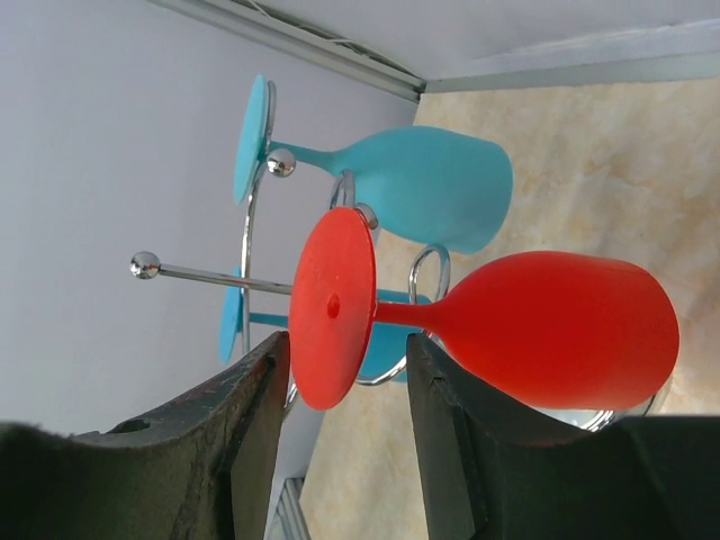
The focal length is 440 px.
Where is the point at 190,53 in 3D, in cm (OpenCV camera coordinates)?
(-21.4, -27.8, 55.2)

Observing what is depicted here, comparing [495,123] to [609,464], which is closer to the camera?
[609,464]

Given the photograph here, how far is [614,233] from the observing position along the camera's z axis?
32.3 centimetres

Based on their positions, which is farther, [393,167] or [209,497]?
[393,167]

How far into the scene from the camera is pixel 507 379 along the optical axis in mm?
185

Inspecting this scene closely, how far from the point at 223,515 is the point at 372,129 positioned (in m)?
0.655

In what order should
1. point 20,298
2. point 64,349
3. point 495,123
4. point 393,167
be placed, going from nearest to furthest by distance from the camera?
1. point 393,167
2. point 495,123
3. point 20,298
4. point 64,349

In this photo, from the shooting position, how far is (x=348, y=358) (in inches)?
6.04

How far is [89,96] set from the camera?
529 mm

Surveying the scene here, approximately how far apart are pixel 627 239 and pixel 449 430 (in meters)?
0.297

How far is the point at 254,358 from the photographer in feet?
0.362

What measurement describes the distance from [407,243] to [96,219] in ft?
1.353

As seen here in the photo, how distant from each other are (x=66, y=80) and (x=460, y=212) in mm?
511

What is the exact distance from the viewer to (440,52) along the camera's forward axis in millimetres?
517

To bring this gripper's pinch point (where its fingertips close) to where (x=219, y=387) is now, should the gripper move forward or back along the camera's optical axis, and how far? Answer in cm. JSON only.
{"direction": "back", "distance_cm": 5.7}

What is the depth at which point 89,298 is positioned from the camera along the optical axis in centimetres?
60.6

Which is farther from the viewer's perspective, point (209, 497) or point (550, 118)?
point (550, 118)

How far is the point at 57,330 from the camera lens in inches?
23.78

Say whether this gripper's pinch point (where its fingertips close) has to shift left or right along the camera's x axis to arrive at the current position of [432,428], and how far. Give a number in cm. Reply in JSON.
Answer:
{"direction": "right", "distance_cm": 2.0}

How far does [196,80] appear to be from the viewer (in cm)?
56.5

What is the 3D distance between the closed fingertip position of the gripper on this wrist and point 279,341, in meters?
0.029

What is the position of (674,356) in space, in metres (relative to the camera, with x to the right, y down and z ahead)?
(0.147, 0.038, 0.204)

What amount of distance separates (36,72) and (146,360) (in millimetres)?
402

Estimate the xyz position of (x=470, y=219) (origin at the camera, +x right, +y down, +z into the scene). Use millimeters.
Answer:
(71, -34, 282)

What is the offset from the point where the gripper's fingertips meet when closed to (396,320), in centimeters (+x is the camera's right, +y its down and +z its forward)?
(1.8, -0.2, 2.6)

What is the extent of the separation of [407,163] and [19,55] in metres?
0.506

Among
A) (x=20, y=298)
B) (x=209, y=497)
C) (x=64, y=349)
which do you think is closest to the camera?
(x=209, y=497)
